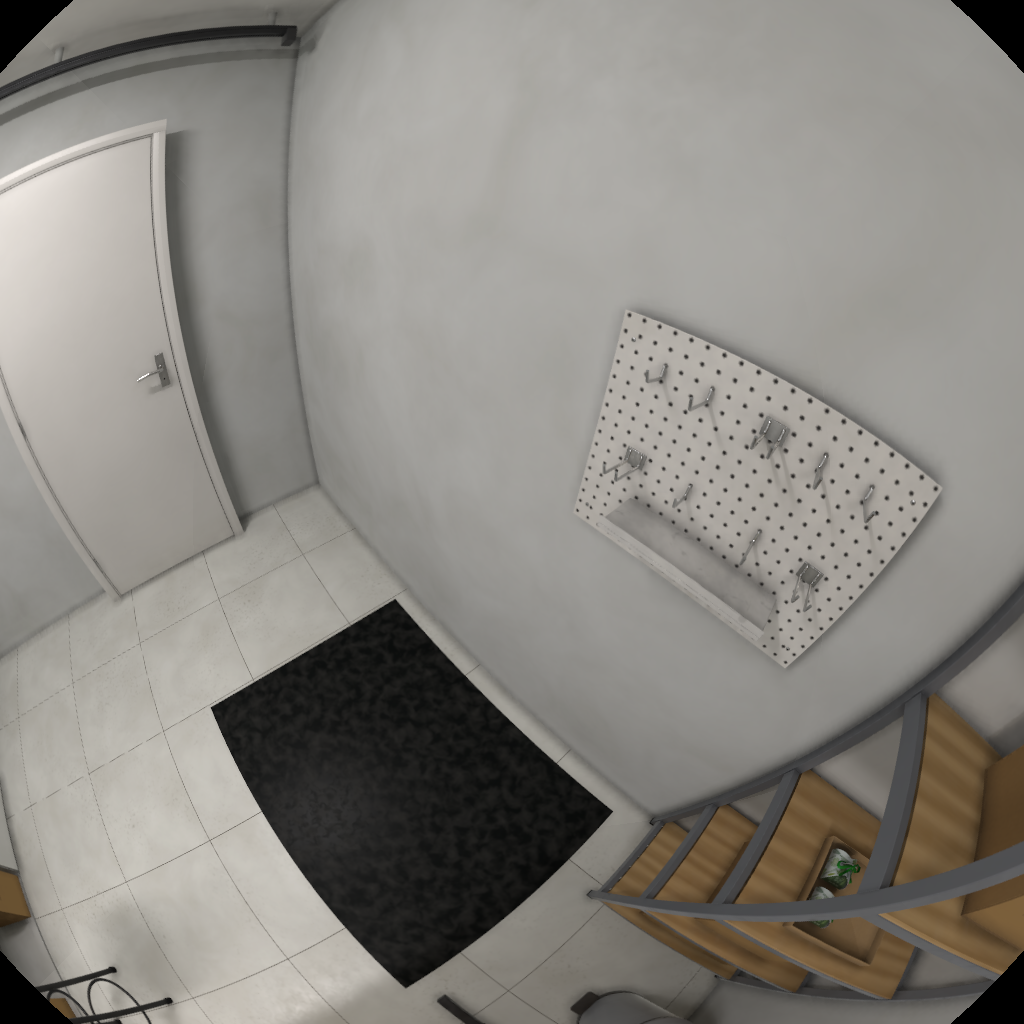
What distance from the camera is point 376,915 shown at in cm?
77.5

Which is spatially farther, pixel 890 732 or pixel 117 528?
pixel 117 528

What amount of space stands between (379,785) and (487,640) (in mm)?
669

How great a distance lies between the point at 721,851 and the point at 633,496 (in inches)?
38.64

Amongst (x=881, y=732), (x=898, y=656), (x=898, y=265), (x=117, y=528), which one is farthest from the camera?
(x=117, y=528)

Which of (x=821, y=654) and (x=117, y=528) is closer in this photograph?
(x=821, y=654)

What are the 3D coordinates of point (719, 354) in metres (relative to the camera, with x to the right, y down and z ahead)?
(0.272, -0.206, 0.457)

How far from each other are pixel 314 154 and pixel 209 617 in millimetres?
1993

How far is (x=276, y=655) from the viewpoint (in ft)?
4.707

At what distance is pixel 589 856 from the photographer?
1.015 meters

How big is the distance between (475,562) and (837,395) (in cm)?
102.8

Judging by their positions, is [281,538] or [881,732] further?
[281,538]

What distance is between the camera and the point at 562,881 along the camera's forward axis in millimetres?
943

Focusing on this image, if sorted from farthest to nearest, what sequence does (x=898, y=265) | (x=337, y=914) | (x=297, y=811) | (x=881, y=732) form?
1. (x=297, y=811)
2. (x=337, y=914)
3. (x=881, y=732)
4. (x=898, y=265)

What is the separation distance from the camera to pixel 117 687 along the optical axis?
108.4cm

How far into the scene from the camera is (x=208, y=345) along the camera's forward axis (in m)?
1.356

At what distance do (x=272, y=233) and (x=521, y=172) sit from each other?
56.67 inches

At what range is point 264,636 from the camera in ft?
4.877

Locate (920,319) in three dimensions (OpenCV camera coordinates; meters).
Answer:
(0.465, -0.219, 0.254)

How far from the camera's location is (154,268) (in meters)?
0.916

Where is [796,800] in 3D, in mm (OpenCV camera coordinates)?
(572, 580, 526)

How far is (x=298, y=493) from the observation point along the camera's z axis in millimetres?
2185

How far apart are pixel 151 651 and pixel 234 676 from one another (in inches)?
20.24
